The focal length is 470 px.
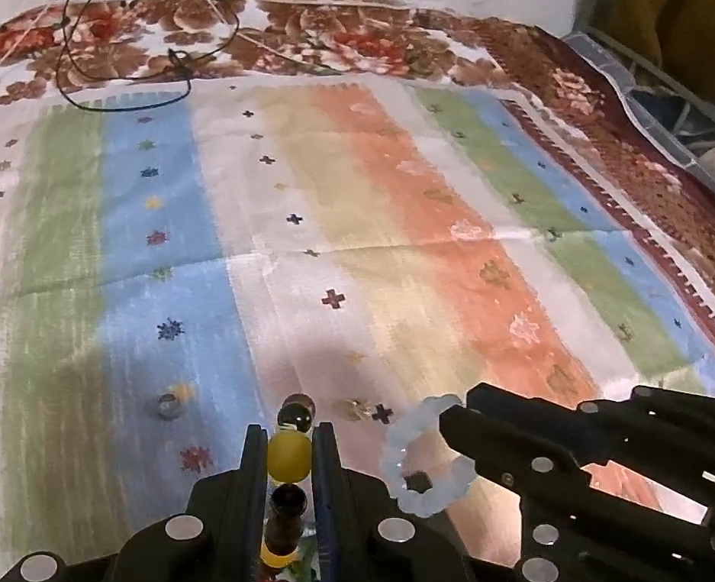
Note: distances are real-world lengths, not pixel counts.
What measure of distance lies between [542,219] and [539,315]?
19.3cm

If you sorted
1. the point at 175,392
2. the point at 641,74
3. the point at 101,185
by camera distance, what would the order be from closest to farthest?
the point at 175,392
the point at 101,185
the point at 641,74

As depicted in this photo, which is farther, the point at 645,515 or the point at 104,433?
the point at 104,433

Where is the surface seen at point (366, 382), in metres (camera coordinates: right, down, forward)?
(0.008, 0.072, 0.367)

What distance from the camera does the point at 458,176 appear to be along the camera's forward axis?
0.63 m

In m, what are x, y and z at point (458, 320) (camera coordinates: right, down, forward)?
(0.097, 0.027, 0.439)

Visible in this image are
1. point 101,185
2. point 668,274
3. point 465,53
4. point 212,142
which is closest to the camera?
point 101,185

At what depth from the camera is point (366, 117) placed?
0.69 meters

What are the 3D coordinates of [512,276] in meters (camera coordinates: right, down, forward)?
(0.174, -0.018, 0.505)

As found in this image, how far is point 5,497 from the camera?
224mm

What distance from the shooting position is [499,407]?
6.42 inches

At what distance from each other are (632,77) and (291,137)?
101.8cm

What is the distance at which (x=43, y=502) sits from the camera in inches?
9.16

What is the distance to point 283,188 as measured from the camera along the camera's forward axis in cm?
51.6

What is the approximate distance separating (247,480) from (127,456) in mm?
238

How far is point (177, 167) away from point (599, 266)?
1.796ft

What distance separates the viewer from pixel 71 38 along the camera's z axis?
2.249 feet

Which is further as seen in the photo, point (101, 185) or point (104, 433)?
point (101, 185)

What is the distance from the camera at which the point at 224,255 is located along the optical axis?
0.42m

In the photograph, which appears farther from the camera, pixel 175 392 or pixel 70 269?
pixel 70 269

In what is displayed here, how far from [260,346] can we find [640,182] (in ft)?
2.79

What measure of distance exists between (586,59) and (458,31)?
405 mm

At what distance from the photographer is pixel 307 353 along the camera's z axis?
1.224 ft
